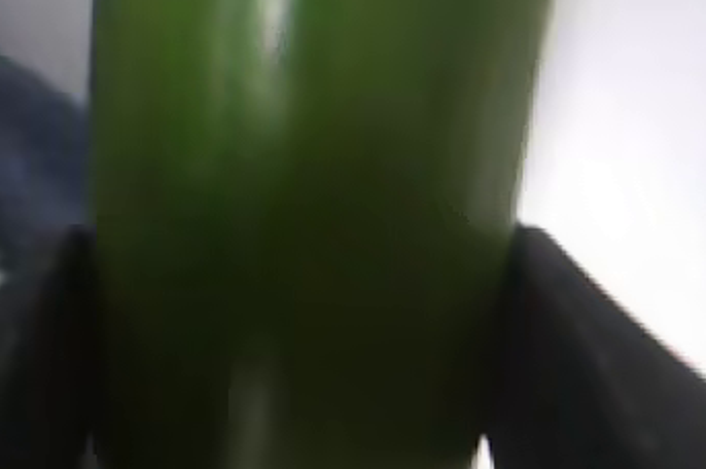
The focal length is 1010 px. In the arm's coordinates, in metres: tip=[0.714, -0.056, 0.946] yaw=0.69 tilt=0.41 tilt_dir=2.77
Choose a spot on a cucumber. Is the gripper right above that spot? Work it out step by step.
Cucumber: pixel (326, 103)
Spot straight below the gripper: (289, 299)
Gap right in the picture ≈ 0.008 m
Gap up in the picture ≈ 0.026 m
Picture right, in the arm's axes = (cos(yaw), sin(yaw)) = (cos(0.69), sin(0.69)) = (0.771, 0.637)
Picture up, in the arm's axes = (-sin(yaw), cos(yaw)) = (-0.637, 0.771)
Move = gap right * picture right + gap up * picture up = 0.008 * (0.771, 0.637) + 0.026 * (-0.637, 0.771) = (-0.010, 0.025) m
New position = tip + move = (0.714, -0.056) + (-0.010, 0.025) = (0.704, -0.031) m
Length of the move = sqrt((-0.010)^2 + 0.025^2) = 0.027 m
Lined up (within 0.02 m)? 0.027 >= 0.02, so no
